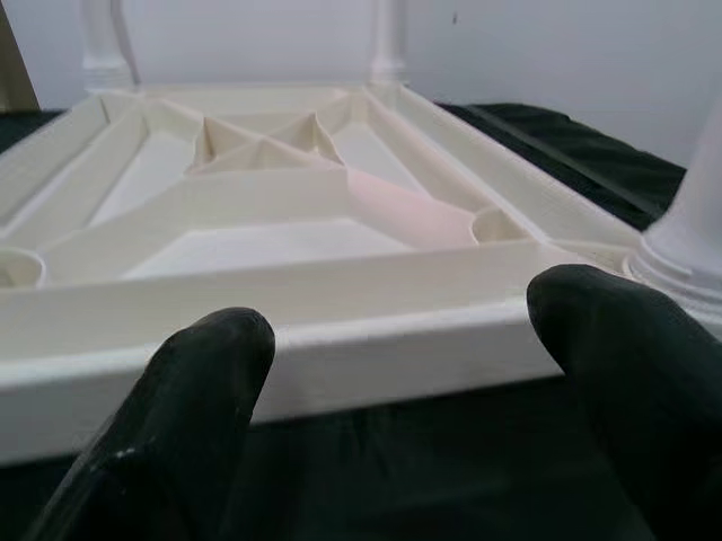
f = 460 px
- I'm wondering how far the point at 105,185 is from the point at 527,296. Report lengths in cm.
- 29 cm
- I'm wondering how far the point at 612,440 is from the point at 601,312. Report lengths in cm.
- 2 cm
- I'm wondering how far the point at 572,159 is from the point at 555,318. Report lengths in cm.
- 38 cm
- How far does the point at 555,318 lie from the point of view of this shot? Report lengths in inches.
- 4 in
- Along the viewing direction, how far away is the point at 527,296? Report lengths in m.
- 0.10 m
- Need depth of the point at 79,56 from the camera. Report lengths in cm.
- 43 cm
